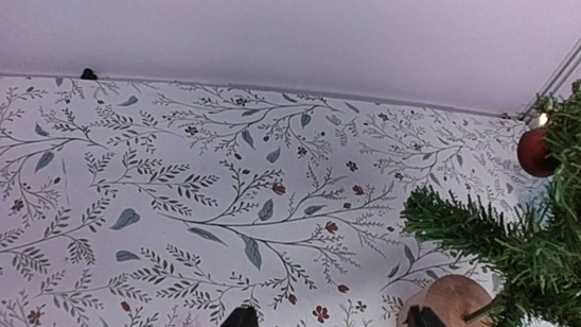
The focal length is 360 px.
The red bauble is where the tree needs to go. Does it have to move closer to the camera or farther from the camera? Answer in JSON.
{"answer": "farther"}
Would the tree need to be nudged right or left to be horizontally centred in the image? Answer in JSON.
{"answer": "left"}
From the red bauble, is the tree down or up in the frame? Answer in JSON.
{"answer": "down"}
